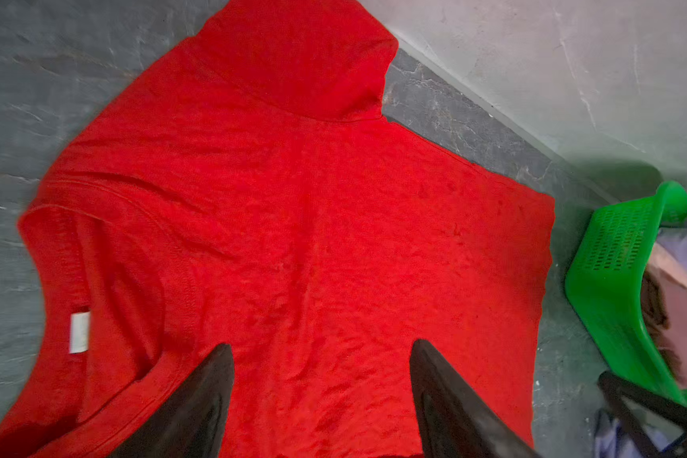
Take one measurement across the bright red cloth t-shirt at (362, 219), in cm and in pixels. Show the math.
Actual size ~ 64.6 cm
Endpoints: (22, 218), (553, 220)
Apparent size = sqrt((553 - 22)**2 + (220 - 218)**2) = 531 px
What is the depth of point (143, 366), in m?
0.212
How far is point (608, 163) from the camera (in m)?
0.473
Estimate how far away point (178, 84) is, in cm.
23.4
